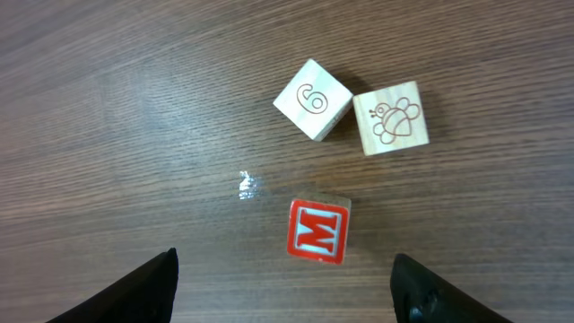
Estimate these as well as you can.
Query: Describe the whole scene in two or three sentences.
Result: Three small cubes rest on a brown wood-grain surface, two pale ones near each other and a red one set apart. The pale cubes show a looped character and a bee drawing, while the red one has a light letter that looks like an M or a W. Two dark gripper tips show at the bottom edge, and a small bright glare shines on the surface.
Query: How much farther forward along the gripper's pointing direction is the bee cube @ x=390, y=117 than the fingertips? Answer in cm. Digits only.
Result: 6.3
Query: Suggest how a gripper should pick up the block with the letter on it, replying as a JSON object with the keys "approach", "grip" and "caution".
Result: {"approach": "come down from above with the jaws open on either side of the block", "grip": "close gently on two opposite side faces", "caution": "keep the jaws aligned with the faces so the block does not twist or slip"}
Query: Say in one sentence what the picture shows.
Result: The picture shows three small decorated cubes on a brown wood-grain surface, with the dark tips of a gripper at the bottom edge.
